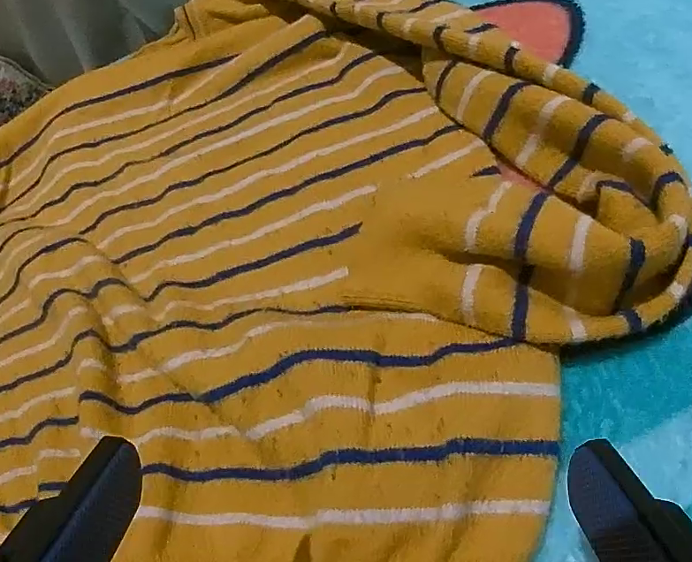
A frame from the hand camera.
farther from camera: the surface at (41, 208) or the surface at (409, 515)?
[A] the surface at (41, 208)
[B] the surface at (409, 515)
A
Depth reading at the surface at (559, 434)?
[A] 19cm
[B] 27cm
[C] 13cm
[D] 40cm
A
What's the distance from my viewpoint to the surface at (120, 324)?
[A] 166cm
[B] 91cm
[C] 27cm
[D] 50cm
C
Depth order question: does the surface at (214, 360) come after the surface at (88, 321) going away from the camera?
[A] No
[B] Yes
A
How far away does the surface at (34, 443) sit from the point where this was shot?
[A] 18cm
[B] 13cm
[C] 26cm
C
